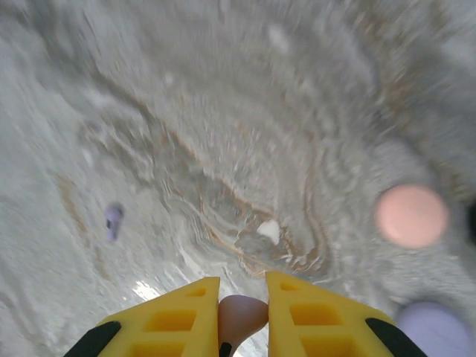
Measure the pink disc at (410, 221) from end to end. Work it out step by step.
True size ≈ 4.8 cm
Opposite edges: (404, 246), (419, 186)
Size in the image = √((419 − 404)² + (246 − 186)²) = 62 px
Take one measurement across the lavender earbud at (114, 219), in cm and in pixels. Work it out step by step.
True size ≈ 3.6 cm
Opposite edges: (114, 203), (114, 240)
Size in the image = 240 − 203 = 37 px
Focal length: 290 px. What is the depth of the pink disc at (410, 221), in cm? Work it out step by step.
Distance = focal length × true size ÷ size in the image = 290 × 4.8 ÷ 62 = 22.5 cm
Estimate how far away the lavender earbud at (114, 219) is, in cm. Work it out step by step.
Distance = focal length × true size ÷ size in the image = 290 × 3.6 ÷ 37 = 28.2 cm
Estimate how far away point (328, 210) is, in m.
0.248
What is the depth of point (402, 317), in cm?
21.9
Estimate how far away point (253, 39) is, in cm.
28.0
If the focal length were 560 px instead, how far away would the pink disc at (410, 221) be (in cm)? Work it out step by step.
Distance = focal length × true size ÷ size in the image = 560 × 4.8 ÷ 62 = 43.4 cm
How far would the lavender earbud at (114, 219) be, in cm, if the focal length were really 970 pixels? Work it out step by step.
Distance = focal length × true size ÷ size in the image = 970 × 3.6 ÷ 37 = 94.4 cm
